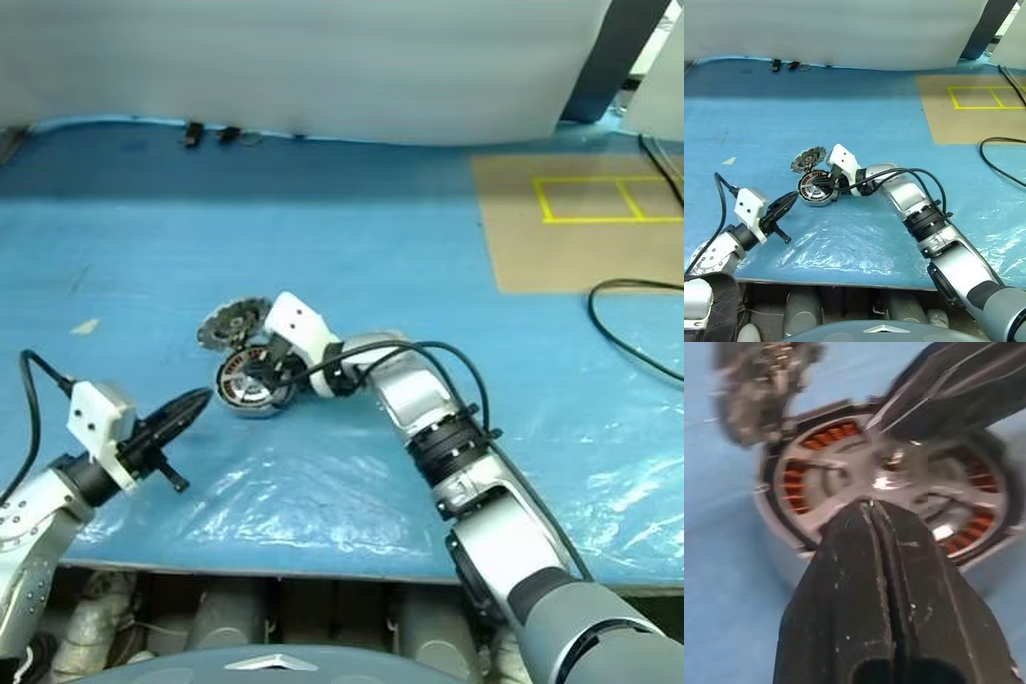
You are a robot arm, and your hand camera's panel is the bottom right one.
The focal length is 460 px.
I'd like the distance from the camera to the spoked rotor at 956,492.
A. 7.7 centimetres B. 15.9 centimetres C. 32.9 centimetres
B
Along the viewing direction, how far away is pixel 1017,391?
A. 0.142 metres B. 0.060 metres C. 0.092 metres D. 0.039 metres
A
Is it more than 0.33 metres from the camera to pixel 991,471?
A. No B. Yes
A
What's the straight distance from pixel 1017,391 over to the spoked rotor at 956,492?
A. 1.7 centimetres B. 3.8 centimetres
B
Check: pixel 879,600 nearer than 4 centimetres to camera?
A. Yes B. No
B
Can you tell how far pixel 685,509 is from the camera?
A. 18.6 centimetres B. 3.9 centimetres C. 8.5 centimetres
A
